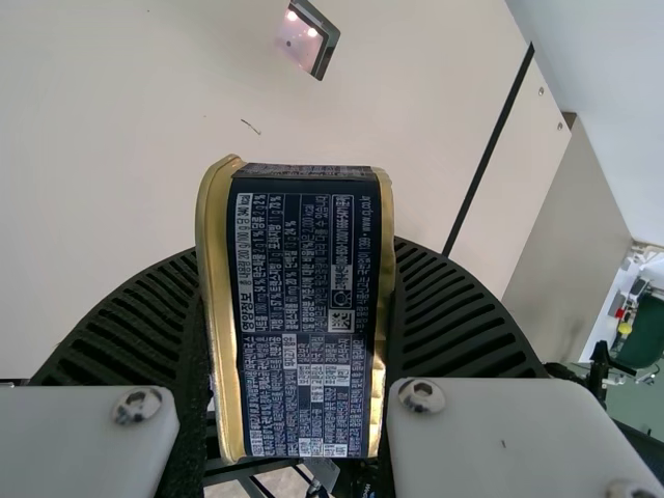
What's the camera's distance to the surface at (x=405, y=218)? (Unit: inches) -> In this image, the depth of the surface at (x=405, y=218) is roughly 21.2 inches.
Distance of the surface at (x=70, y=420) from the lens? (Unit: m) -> From the viewpoint of this photo, the surface at (x=70, y=420) is 0.062 metres away.
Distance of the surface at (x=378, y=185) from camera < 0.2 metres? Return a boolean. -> True
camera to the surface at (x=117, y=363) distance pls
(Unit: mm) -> In this image, the depth of the surface at (x=117, y=363) is roughly 80 millimetres.
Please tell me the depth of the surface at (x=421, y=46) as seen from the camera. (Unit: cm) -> The surface at (x=421, y=46) appears at a camera distance of 46.3 centimetres.
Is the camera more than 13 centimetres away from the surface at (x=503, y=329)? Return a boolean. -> False
